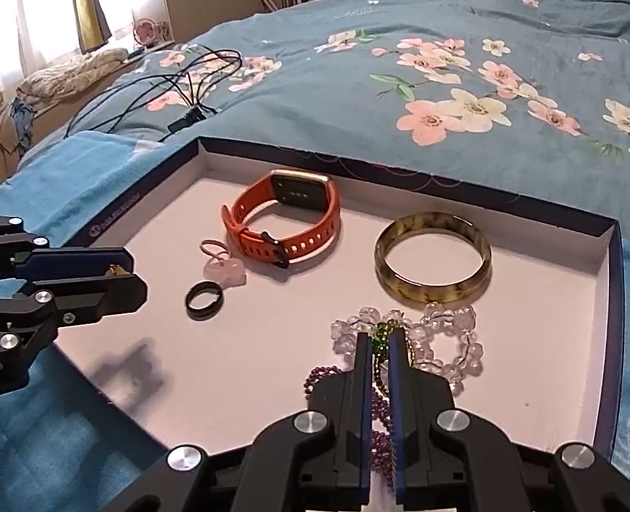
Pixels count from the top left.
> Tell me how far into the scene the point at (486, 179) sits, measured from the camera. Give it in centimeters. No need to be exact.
37 cm.
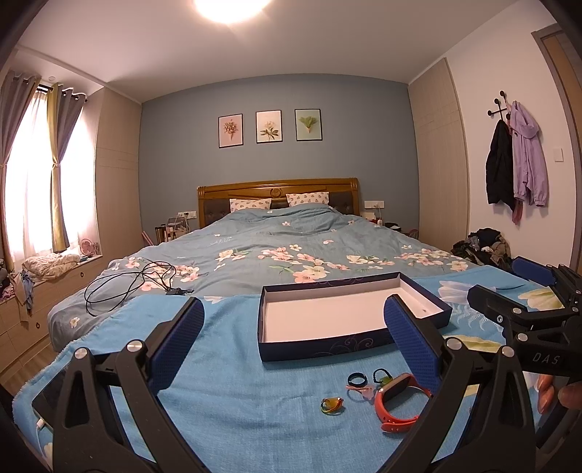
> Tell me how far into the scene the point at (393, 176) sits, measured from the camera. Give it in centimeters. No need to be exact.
245 cm.
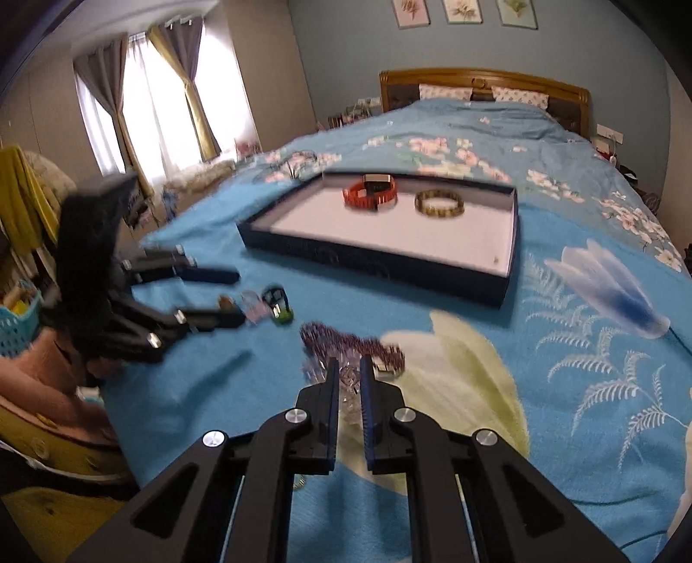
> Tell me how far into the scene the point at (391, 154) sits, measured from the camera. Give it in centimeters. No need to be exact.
61 cm.
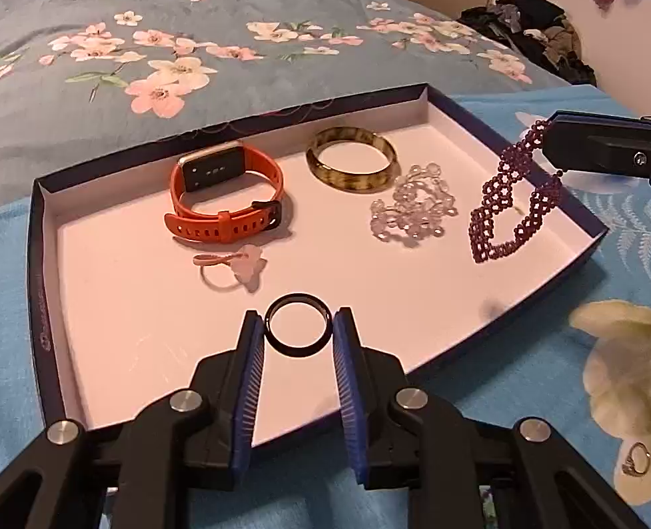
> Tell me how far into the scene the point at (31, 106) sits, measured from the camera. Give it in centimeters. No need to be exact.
37 cm.
